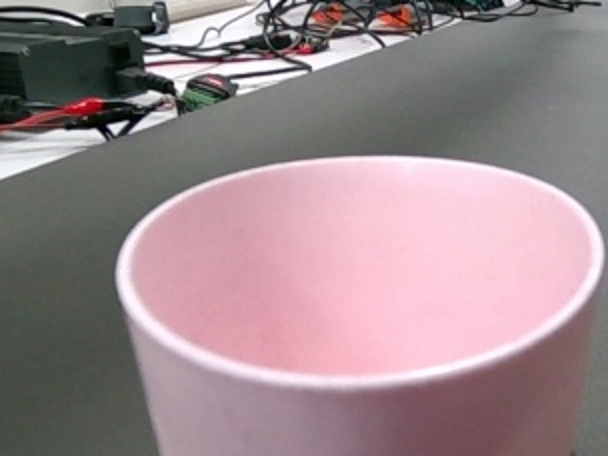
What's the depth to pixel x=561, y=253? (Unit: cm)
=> 12 cm
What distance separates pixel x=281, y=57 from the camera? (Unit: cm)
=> 89 cm
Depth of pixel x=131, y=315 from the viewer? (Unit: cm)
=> 10 cm
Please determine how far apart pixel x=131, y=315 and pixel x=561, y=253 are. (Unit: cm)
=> 6 cm
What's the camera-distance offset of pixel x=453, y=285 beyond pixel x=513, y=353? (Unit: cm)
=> 5 cm
